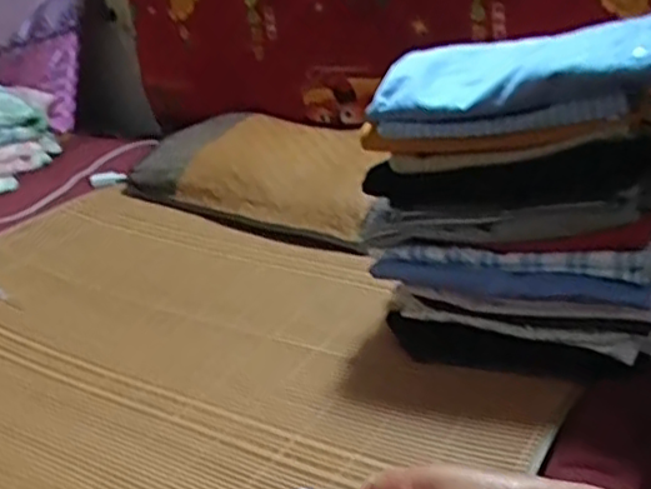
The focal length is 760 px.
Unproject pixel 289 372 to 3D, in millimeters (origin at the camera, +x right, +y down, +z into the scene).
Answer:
(-41, 144, 855)

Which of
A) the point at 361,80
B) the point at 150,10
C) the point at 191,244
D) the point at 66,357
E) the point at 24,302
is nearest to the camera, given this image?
the point at 66,357

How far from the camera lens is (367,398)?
30.95 inches

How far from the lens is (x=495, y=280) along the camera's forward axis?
2.561 ft

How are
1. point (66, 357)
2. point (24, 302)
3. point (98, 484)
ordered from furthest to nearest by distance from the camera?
1. point (24, 302)
2. point (66, 357)
3. point (98, 484)

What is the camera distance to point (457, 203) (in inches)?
31.43

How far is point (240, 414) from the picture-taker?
0.798 m

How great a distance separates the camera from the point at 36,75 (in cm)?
180.0

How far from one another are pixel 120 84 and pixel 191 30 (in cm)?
49.6

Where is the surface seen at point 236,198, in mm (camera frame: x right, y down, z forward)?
(-152, -79, 1294)

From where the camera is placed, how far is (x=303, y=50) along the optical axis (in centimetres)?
147.9

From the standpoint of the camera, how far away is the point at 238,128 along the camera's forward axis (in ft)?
4.686

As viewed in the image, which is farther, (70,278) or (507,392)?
(70,278)

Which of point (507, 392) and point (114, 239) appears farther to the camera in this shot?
point (114, 239)

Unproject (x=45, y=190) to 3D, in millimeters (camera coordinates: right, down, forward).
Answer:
(-571, -110, 1528)

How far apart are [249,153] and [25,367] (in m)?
0.592

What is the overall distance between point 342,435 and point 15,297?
1.999 ft

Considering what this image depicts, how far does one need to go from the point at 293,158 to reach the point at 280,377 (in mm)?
569

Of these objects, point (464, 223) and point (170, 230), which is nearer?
point (464, 223)

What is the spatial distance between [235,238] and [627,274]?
655 mm

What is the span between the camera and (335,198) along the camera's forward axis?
121.1 cm

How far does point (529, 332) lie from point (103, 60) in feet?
5.114

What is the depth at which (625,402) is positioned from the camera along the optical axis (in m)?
0.705
